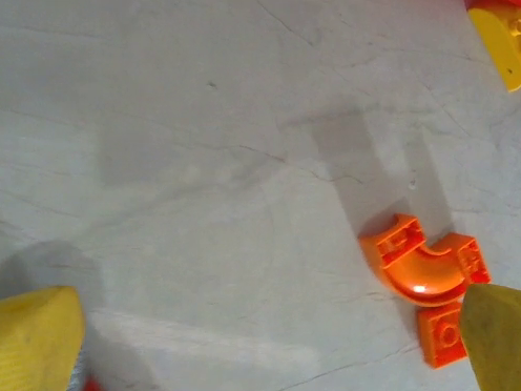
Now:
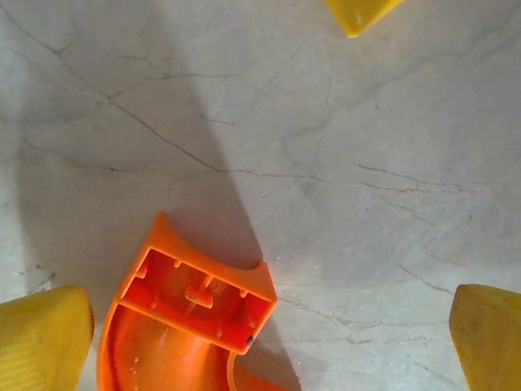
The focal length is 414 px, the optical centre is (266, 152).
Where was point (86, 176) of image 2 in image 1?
[433, 135]
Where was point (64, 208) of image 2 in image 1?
[425, 147]
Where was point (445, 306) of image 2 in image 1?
out of view
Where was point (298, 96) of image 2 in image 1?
[494, 111]
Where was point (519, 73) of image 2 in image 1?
out of view
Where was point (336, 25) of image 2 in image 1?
[504, 87]
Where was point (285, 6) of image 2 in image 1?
[490, 79]
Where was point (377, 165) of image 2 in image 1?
[517, 139]
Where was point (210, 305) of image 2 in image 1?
moved
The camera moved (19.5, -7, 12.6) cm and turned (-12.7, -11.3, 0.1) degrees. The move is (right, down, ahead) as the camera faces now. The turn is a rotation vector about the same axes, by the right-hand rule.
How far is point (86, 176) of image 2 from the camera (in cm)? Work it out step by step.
Same point in image 1: (433, 135)
Lens distortion: small
With the camera's turn undone = (433, 135) rotated by (12.7, 11.3, -0.1) degrees = (547, 33)
Parallax in x = 547 - 86 = 461 px
Pixels from centre = 547 - 266 = 281 px
Depth = (focal length * move right - pixels from centre * move ahead) / parallax = (414 * 19.5 - 281 * 12.6) / 461 = (8073 - 3540.6) / 461 = 4532.4 / 461 = 9.8 cm
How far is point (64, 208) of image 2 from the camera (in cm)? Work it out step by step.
Same point in image 1: (425, 147)
Lens distortion: small
With the camera's turn undone = (425, 147) rotated by (12.7, 11.3, -0.1) degrees = (535, 47)
Parallax in x = 535 - 64 = 471 px
Pixels from centre = 535 - 266 = 269 px
Depth = (focal length * move right - pixels from centre * move ahead) / parallax = (414 * 19.5 - 269 * 12.6) / 471 = (8073 - 3389.4) / 471 = 4683.6 / 471 = 9.9 cm
